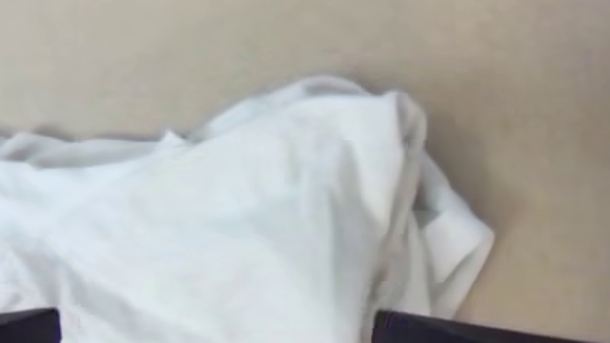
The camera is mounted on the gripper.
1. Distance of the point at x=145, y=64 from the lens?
roughly 25.5 cm
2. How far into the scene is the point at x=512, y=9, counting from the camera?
roughly 24.2 cm
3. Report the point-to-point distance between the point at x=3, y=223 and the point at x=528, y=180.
roughly 26.6 cm
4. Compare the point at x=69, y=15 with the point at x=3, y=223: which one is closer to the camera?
the point at x=3, y=223
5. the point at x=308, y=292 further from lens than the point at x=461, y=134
nope
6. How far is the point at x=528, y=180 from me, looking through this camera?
roughly 23.2 cm
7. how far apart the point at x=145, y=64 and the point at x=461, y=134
roughly 16.5 cm
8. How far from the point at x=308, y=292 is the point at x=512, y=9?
roughly 17.9 cm
